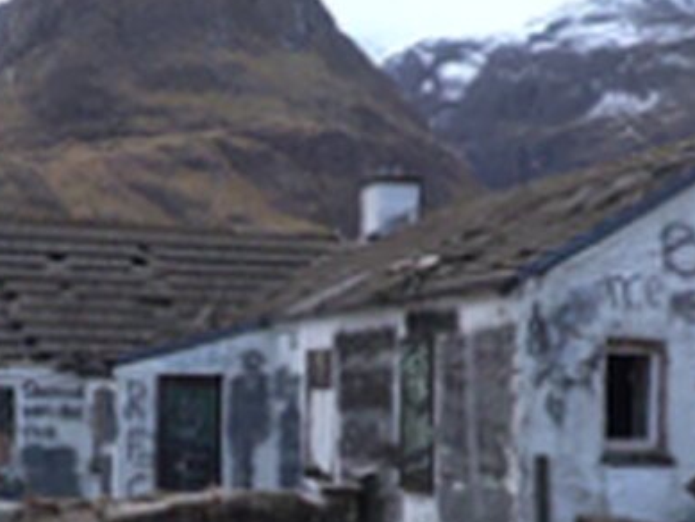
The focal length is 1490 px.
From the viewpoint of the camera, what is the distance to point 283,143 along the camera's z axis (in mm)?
58555

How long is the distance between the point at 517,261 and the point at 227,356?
5.14 m

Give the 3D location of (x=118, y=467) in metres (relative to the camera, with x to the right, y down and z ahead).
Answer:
(-2.85, 2.57, 18.38)

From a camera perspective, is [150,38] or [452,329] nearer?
[452,329]

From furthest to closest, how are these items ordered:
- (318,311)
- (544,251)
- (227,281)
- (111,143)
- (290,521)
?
1. (111,143)
2. (227,281)
3. (318,311)
4. (544,251)
5. (290,521)

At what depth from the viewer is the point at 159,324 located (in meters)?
20.6

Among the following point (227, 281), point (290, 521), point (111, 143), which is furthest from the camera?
point (111, 143)

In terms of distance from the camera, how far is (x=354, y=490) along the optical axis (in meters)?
11.3

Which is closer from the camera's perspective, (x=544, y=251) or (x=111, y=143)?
(x=544, y=251)

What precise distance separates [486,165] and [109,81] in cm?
2442

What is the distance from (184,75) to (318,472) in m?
49.0

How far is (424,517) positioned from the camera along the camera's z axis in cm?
1532

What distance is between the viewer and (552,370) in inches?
547

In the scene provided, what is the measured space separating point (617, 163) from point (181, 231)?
7971mm

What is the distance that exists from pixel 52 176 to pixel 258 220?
7374 millimetres

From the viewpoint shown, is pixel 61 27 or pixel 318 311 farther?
pixel 61 27

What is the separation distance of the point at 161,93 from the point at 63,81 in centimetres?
428

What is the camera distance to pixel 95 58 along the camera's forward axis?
64.7 m

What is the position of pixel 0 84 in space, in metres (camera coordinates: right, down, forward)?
(-15.42, -7.79, 66.64)

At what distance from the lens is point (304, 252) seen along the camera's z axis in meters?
23.4

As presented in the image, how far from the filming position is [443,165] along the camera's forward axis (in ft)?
209

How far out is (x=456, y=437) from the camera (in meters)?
14.7

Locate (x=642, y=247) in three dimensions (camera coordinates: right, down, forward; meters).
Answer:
(2.79, -0.11, 14.47)
